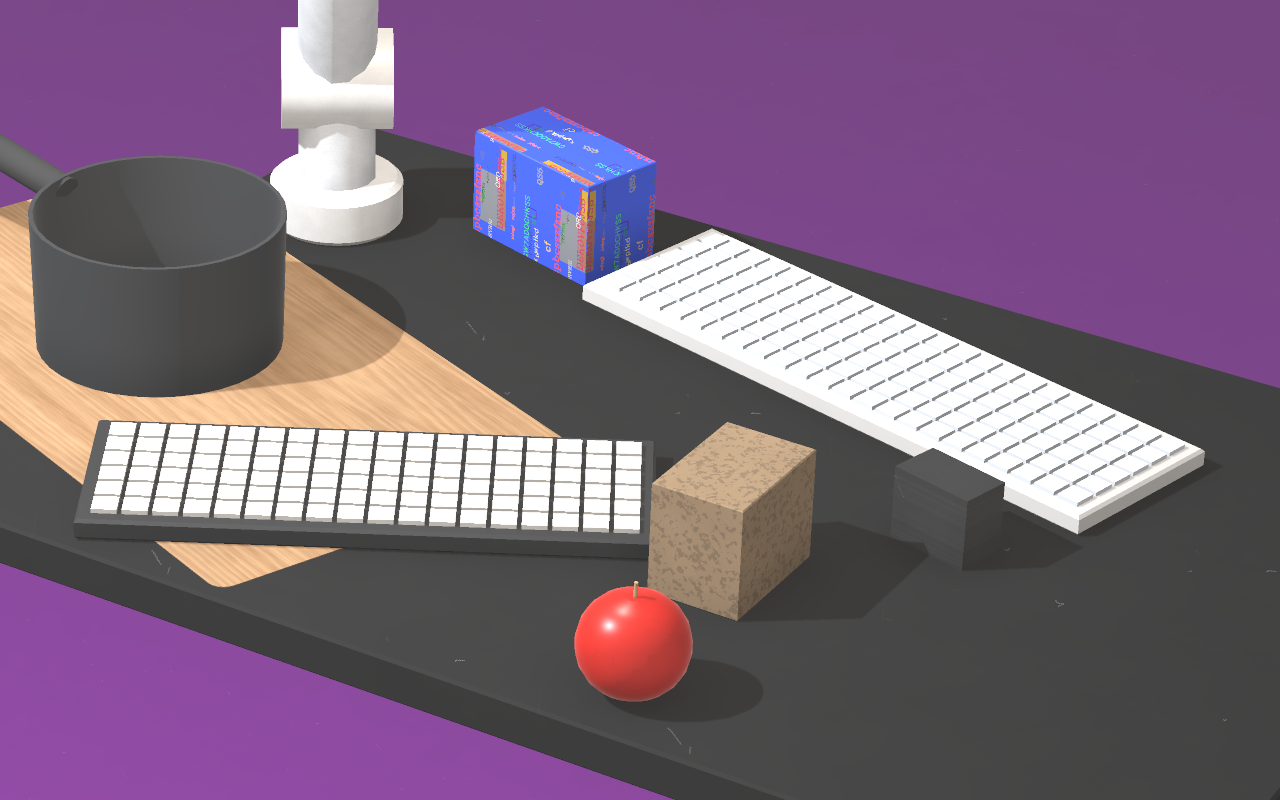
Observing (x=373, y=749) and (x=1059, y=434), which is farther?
(x=373, y=749)

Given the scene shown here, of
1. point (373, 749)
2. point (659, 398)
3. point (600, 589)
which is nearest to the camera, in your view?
point (600, 589)

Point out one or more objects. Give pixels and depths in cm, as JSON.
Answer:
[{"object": "pot", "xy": [149, 307], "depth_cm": 286.9}, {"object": "box", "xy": [731, 520], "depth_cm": 265.4}]

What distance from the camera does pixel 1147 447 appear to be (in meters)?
2.859

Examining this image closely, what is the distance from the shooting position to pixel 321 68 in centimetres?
304.9

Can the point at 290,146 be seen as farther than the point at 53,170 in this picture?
Yes

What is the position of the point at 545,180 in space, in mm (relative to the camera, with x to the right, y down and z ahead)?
(-65, -151, 3059)

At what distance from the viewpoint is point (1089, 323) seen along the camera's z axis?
481.0cm

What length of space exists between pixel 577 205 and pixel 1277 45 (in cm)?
259.7

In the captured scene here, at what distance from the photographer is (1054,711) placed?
2608mm

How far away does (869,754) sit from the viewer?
2.560m

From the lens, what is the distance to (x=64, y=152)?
16.699ft

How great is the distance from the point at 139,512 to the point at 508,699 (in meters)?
0.292

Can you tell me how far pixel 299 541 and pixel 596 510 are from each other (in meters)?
0.185

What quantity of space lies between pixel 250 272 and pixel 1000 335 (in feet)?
1.700

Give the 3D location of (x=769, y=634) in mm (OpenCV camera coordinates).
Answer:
(78, 141, 2672)

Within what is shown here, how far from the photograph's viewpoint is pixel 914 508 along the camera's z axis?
9.049 feet

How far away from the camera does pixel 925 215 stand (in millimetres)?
5028
